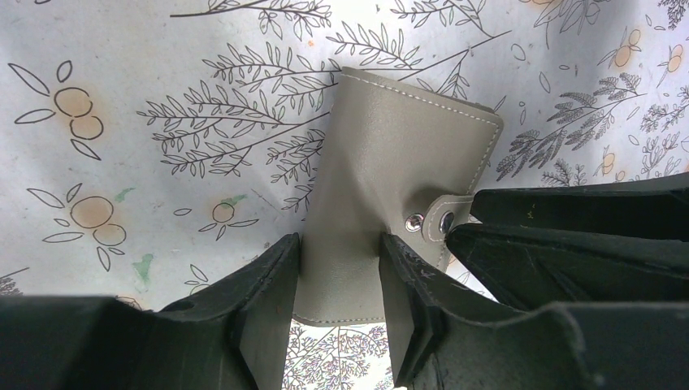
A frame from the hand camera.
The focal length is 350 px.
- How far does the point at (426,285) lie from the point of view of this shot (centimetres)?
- 8.8 cm
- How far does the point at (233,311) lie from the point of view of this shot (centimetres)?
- 6.7 cm
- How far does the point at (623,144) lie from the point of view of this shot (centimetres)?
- 21.4 cm
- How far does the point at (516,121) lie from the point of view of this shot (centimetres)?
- 17.6 cm
